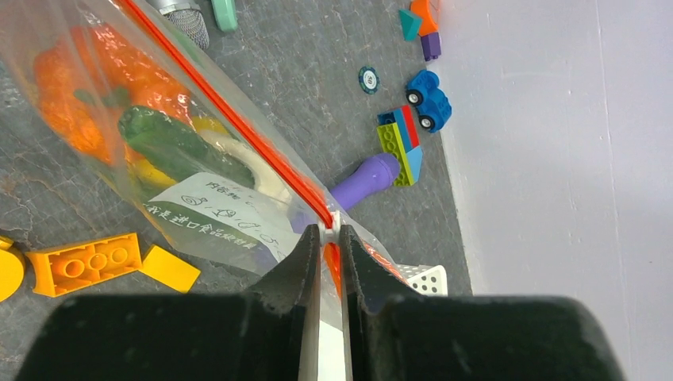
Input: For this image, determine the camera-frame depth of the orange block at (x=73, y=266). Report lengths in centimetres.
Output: 25.4
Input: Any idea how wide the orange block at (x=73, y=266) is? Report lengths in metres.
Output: 0.033
